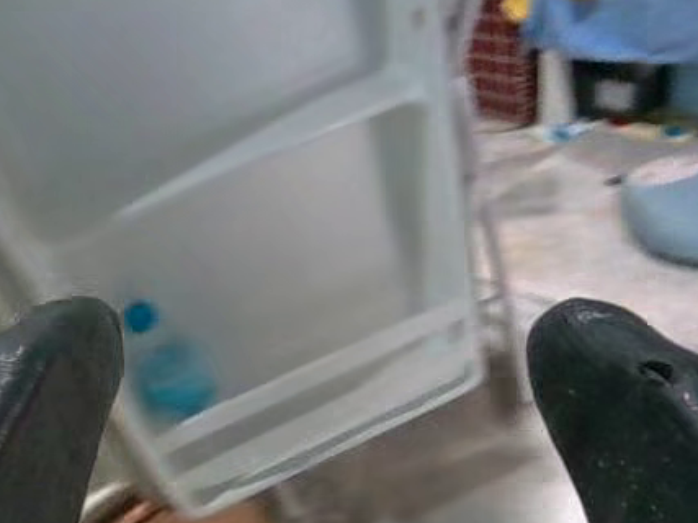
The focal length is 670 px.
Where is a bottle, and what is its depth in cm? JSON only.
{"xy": [170, 365], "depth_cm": 64.1}
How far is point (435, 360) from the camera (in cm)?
70.6
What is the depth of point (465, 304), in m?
0.685
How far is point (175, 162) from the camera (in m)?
0.541
